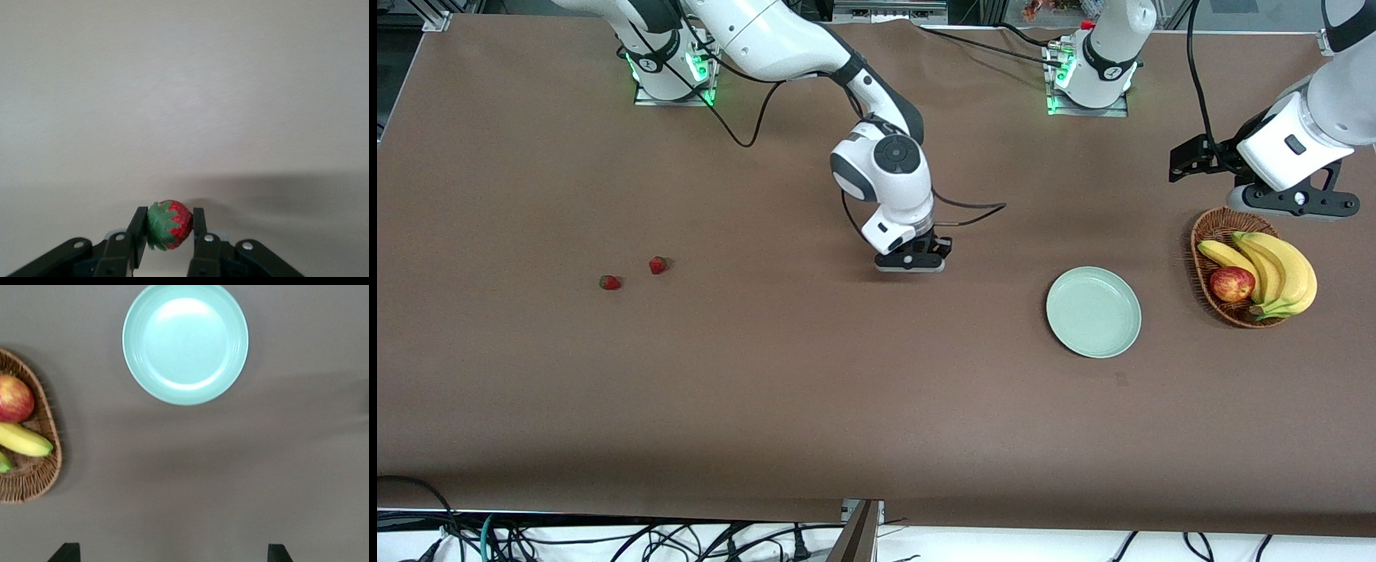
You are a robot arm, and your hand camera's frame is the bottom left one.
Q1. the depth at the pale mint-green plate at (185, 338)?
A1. 515 mm

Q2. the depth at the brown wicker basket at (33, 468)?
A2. 577 mm

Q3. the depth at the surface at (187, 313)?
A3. 505 mm

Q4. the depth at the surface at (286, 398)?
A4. 546 mm

